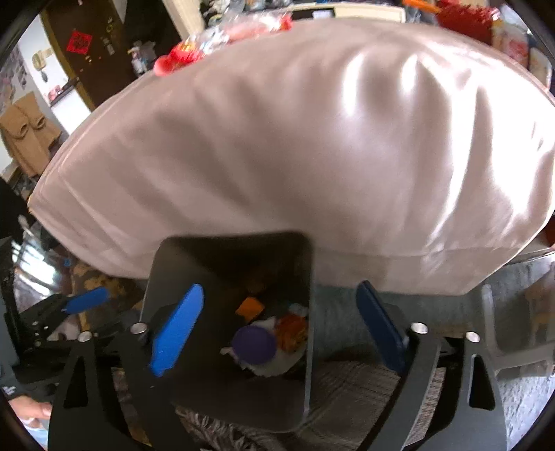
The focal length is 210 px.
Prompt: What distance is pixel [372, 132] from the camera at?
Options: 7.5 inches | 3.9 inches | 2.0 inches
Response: 3.9 inches

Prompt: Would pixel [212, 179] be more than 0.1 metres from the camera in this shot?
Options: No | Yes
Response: Yes

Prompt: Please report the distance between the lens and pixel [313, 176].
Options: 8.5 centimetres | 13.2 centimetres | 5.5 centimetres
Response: 13.2 centimetres

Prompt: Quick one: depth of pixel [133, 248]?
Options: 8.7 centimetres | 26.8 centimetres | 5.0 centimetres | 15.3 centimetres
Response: 26.8 centimetres

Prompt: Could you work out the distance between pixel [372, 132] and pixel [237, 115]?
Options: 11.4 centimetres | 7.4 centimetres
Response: 7.4 centimetres

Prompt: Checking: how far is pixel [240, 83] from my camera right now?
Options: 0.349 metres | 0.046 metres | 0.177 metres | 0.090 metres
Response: 0.090 metres

